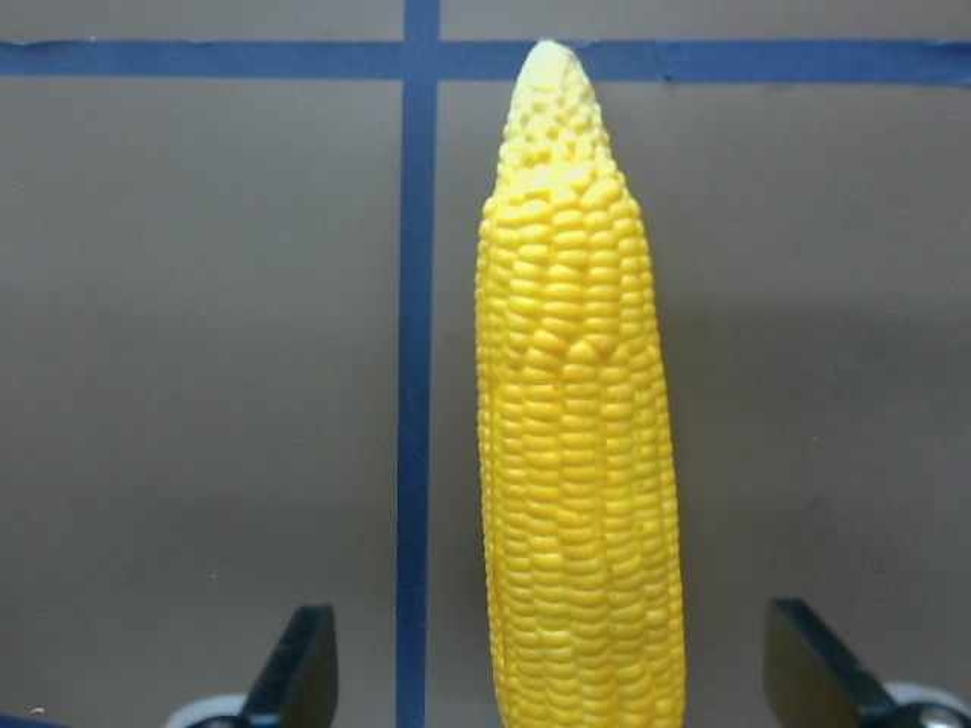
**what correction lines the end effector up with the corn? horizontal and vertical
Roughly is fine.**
Translate 0.01 m to the right and 0.04 m up.

